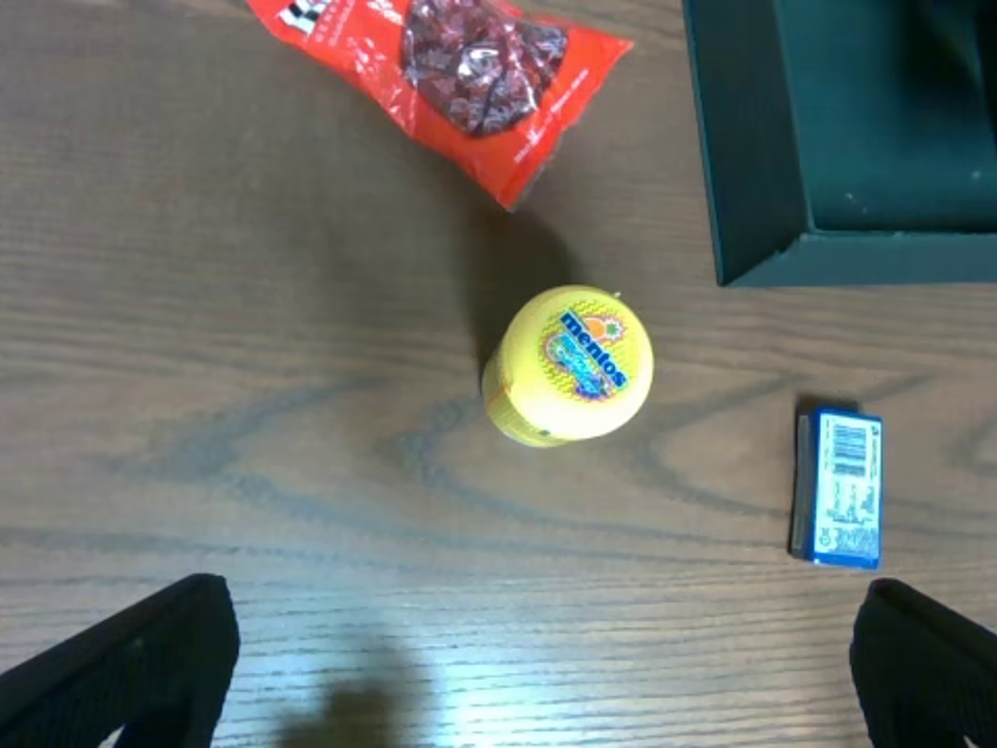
**Question:** Would rotating the camera to the right push the small blue box @ <840, 435> further from the centre of view?
**Answer:** no

**Question:** If the image were mirrored left to right before planning, on which side, left or right, would the small blue box @ <840, 435> appear?
**Answer:** left

